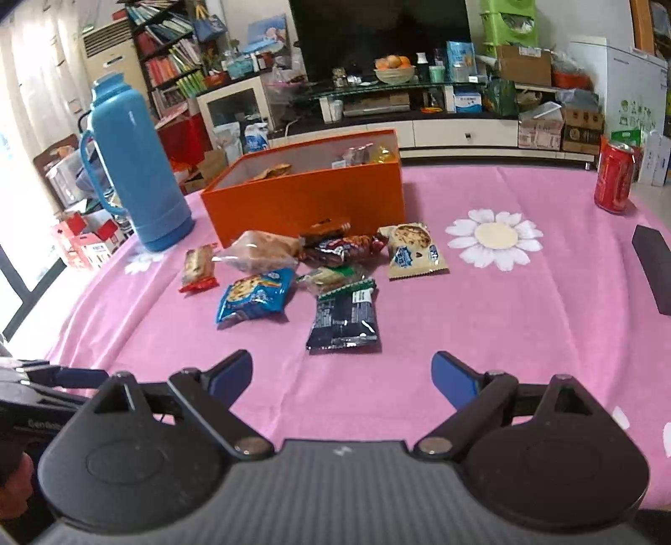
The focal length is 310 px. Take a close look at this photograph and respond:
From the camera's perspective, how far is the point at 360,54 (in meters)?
1.443

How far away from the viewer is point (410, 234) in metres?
0.369

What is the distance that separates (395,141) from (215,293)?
14.08 inches

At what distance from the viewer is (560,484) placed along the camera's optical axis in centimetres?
3.6

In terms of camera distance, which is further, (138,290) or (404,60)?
(404,60)

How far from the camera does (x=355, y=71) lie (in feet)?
4.921

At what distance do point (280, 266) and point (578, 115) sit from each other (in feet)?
5.672

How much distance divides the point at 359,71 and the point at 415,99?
0.367 metres

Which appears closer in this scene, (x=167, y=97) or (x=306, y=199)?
(x=306, y=199)

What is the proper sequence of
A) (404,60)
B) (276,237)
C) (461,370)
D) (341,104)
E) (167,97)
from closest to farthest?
1. (461,370)
2. (276,237)
3. (404,60)
4. (341,104)
5. (167,97)

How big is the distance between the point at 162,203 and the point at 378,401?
508 mm

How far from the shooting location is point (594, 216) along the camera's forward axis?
369mm

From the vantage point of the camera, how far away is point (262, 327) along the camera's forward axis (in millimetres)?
327

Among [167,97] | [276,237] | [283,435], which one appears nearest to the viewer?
[283,435]

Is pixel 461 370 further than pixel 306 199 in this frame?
No

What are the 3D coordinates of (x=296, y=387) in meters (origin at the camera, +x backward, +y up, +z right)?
(-0.261, -0.096, -0.044)

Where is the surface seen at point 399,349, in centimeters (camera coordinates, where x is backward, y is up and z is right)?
(-27.4, -6.4, 4.7)

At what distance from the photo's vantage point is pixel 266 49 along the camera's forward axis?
1.590 metres

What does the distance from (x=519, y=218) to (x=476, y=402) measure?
405 millimetres

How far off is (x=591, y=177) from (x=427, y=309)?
1.661ft

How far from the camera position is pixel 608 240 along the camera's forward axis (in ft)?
1.053

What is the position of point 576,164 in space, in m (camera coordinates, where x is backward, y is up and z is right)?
(-1.342, 0.649, 1.310)

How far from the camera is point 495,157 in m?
1.472
